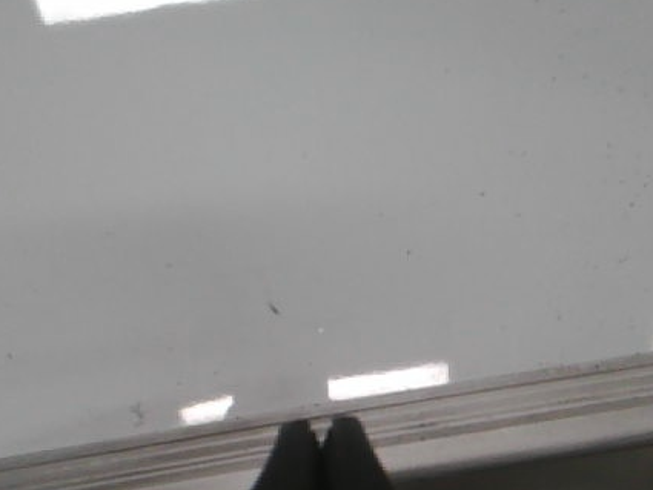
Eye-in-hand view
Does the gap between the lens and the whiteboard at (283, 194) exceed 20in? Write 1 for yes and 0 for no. 0
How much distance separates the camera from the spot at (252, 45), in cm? Approximately 19.8cm
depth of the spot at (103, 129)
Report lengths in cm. Approximately 19.2cm
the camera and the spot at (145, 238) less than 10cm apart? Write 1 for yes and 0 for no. 0
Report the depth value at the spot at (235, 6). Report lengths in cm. Approximately 19.9cm
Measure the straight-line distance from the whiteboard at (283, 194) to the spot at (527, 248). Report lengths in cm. Approximately 6.4cm
